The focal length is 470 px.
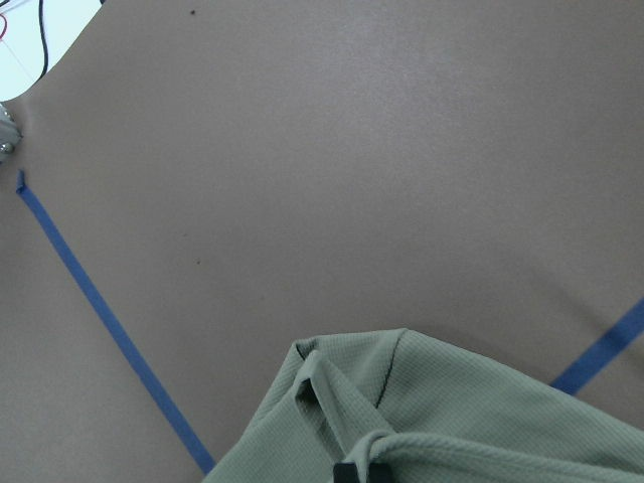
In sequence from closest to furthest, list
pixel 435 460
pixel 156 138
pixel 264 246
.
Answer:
pixel 435 460
pixel 264 246
pixel 156 138

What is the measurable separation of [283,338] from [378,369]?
57mm

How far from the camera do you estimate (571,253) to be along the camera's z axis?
21.9 centimetres

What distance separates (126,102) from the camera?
0.34m

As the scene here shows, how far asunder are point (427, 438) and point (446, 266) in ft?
0.28

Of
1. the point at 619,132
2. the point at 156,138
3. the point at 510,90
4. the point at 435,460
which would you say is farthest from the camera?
the point at 156,138

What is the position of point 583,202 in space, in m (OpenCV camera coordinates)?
(0.124, -0.018, 0.221)

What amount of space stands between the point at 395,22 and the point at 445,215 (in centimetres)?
12.0

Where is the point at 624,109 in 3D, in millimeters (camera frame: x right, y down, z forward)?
(144, -63, 222)

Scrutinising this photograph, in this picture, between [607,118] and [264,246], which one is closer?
[607,118]

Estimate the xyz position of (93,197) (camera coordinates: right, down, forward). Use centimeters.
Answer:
(-16.4, -3.0, 33.2)

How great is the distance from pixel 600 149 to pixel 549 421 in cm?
12.9

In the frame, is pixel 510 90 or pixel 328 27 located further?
pixel 328 27

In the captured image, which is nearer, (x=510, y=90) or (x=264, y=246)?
(x=510, y=90)

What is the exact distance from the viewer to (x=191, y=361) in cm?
28.3

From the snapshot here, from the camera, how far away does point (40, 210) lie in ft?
1.14

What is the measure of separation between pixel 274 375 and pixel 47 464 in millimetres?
179

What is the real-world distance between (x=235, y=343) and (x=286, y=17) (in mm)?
207

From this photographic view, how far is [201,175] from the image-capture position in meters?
0.30

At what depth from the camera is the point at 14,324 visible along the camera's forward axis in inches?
13.36

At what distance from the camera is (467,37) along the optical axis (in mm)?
254

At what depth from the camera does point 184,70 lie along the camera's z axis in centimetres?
32.1

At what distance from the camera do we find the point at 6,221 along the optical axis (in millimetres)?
359
